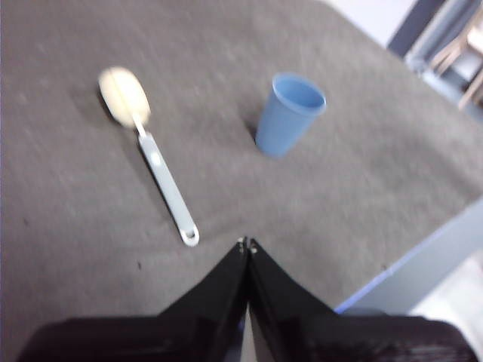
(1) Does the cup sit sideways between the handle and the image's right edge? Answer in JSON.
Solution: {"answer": "yes"}
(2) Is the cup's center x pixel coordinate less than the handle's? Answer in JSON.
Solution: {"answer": "no"}
